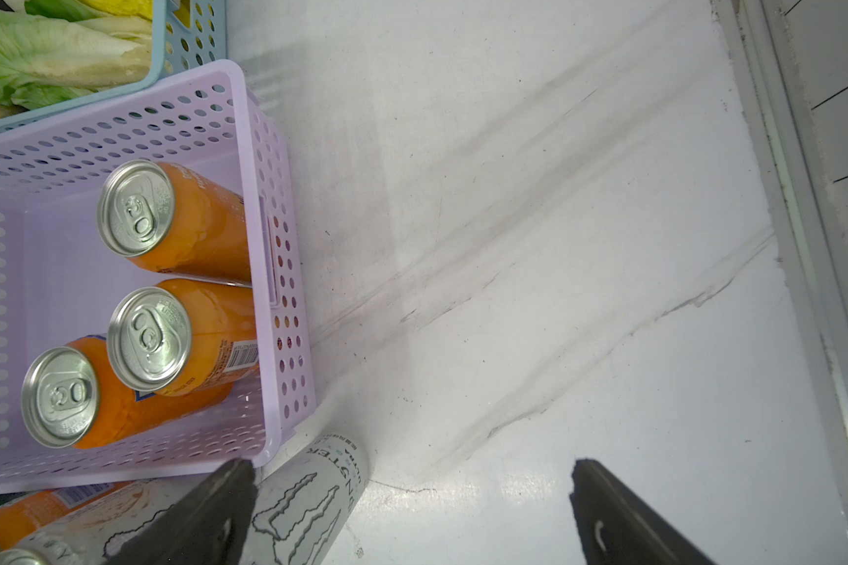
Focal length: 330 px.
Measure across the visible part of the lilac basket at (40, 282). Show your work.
Physical size ≈ 25.4 cm
Opposite edges: (96, 103), (138, 478)
Size in pixels = √((138 − 96)² + (478 − 103)²) = 377 px
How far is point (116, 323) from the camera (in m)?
0.190
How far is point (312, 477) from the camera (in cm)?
20.6
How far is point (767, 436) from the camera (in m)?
0.227
